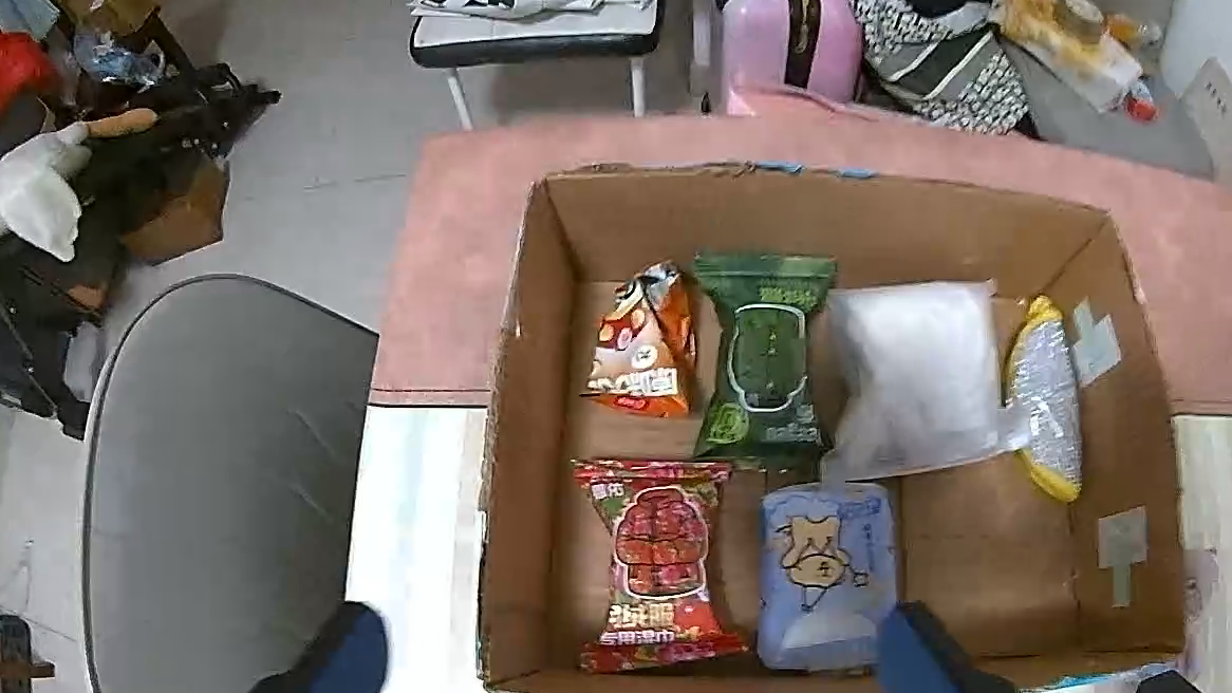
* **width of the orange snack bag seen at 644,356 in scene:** 2.2 in
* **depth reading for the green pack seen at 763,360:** 13.1 in
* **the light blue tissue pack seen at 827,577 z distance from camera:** 12.1 in
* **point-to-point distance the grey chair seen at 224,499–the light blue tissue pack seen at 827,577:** 13.8 in
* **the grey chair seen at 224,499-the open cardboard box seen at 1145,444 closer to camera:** the open cardboard box
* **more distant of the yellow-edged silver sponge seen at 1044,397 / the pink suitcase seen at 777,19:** the pink suitcase
